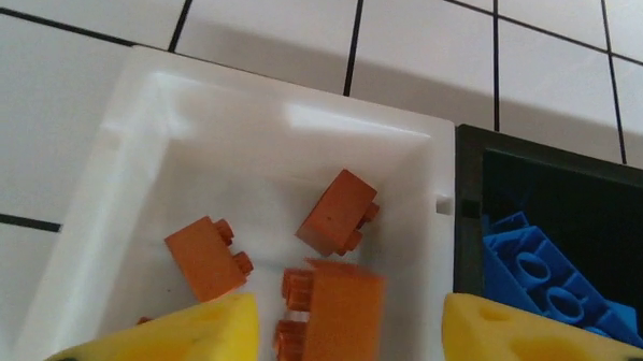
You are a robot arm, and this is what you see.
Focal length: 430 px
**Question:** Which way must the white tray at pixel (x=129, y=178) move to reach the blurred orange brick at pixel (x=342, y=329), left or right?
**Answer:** Right

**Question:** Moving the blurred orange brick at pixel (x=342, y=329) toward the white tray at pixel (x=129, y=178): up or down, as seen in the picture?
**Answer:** Up

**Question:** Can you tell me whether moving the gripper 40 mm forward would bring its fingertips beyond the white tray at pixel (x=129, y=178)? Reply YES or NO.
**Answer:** NO

